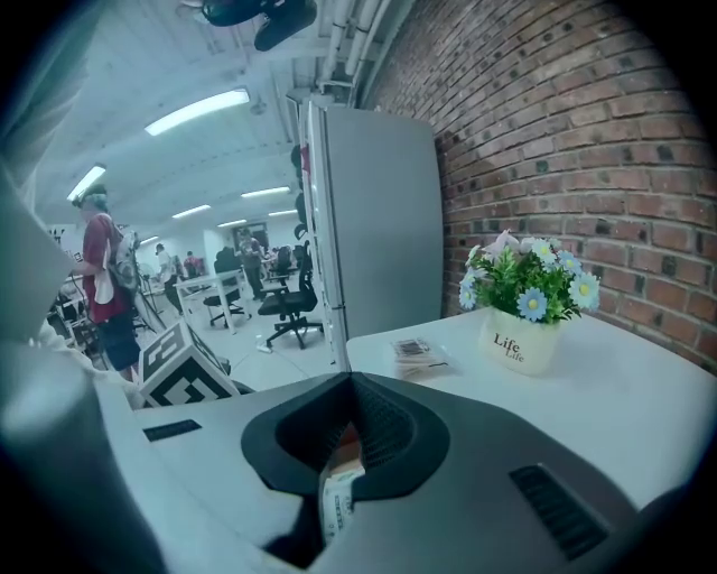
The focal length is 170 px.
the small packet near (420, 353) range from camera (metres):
0.22
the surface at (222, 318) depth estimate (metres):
2.33
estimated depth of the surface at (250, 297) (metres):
3.00
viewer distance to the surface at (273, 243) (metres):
3.38
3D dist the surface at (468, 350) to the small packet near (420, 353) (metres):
0.09
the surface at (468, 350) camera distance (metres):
0.23
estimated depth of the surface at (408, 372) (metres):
0.20
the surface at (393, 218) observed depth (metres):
0.63
